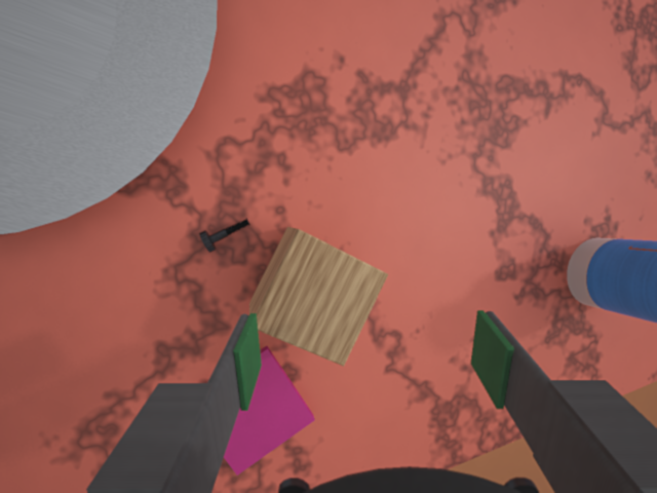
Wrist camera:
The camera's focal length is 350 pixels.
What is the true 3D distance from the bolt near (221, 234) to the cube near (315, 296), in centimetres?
6.7 cm
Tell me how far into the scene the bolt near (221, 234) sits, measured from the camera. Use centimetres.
19.3 cm
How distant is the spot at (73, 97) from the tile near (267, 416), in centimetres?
20.0 cm
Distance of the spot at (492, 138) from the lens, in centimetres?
23.3 cm
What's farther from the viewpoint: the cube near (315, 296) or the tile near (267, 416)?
The tile
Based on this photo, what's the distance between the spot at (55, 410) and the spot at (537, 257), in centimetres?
30.8 cm
